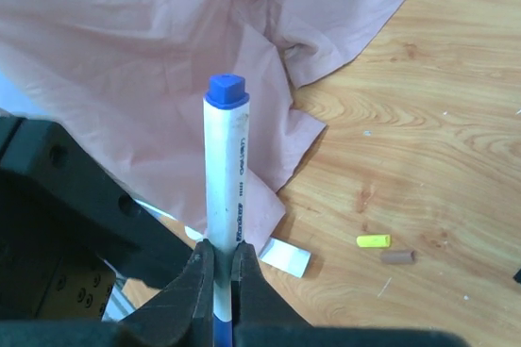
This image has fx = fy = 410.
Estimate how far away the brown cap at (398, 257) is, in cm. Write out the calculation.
Actual span: about 3.1 cm
Opposite edges: (380, 257), (414, 257)
Span in the image = 414 - 380 = 34 px
Distance from the camera = focal length * actual span / span in the image = 410 * 3.1 / 34 = 37.4 cm
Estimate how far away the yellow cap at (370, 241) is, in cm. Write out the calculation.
Actual span: about 3.3 cm
Opposite edges: (356, 241), (390, 241)
Span in the image = 390 - 356 = 34 px
Distance from the camera = focal length * actual span / span in the image = 410 * 3.3 / 34 = 39.8 cm
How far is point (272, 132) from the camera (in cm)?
51.4
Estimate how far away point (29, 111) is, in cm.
52.9
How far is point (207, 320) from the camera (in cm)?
8.5
